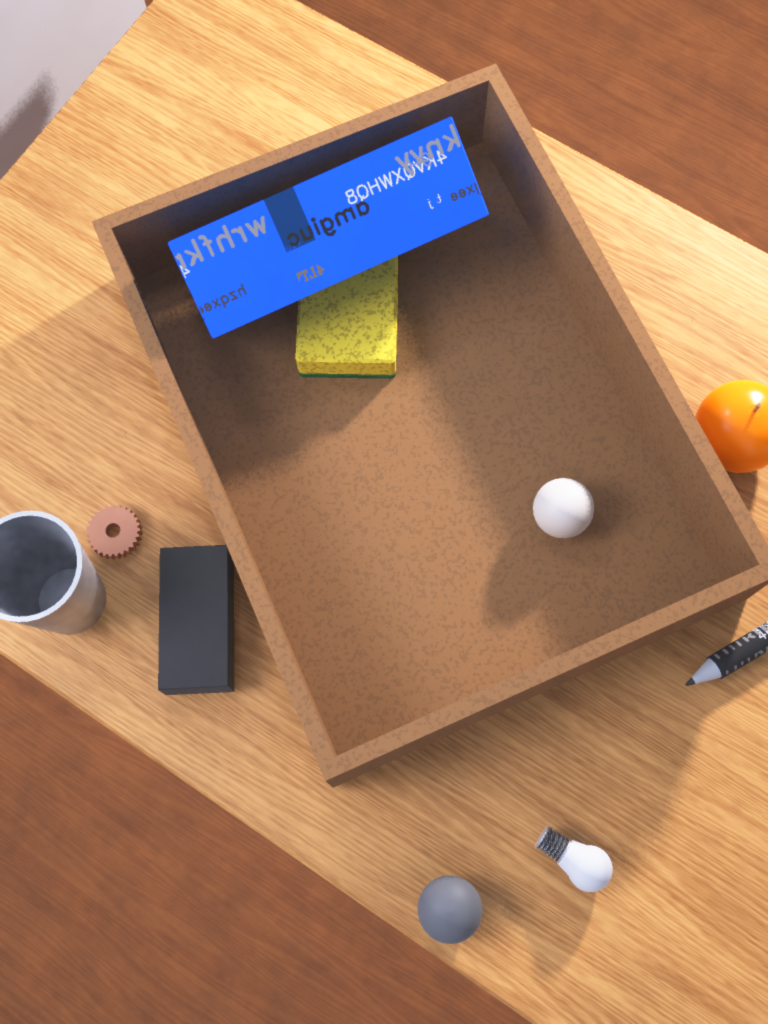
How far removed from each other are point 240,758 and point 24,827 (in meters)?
0.915

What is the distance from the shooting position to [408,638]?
74.3 centimetres

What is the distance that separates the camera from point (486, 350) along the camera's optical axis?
802 mm

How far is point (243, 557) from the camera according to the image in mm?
687

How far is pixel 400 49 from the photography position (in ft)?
6.089

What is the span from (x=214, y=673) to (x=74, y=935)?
0.927m

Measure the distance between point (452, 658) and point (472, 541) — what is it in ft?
0.265

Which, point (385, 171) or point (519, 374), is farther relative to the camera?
point (519, 374)

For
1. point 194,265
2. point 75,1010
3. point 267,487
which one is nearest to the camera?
point 194,265

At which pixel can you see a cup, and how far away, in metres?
[47,575], 0.754 metres

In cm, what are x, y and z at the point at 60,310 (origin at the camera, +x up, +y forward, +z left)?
(14.7, 82.0, 23.5)

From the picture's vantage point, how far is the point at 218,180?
2.502 ft

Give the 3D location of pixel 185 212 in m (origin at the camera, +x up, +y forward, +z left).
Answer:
(0.205, 0.773, 0.136)

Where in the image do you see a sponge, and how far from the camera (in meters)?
(351,326), 0.777 meters

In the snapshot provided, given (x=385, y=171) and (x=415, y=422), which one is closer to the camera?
(x=385, y=171)

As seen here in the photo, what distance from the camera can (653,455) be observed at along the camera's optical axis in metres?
0.776

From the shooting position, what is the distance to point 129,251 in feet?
2.581

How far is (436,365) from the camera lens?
0.799 metres

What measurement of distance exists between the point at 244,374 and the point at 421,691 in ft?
0.840
